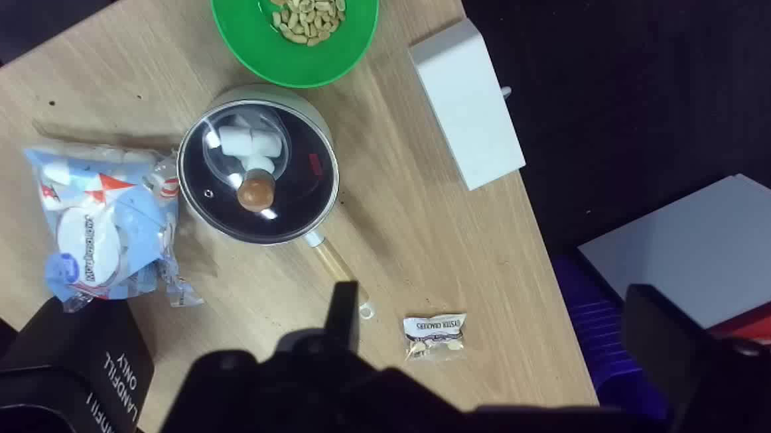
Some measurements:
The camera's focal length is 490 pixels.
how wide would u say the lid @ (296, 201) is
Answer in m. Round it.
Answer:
Approximately 0.16 meters.
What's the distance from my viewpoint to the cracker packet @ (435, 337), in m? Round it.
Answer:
Approximately 0.79 meters.
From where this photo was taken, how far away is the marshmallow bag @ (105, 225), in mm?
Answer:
Approximately 535 millimeters.
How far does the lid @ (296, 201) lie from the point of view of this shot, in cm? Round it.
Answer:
Approximately 54 centimeters.
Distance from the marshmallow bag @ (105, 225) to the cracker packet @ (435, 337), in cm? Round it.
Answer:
Approximately 49 centimeters.
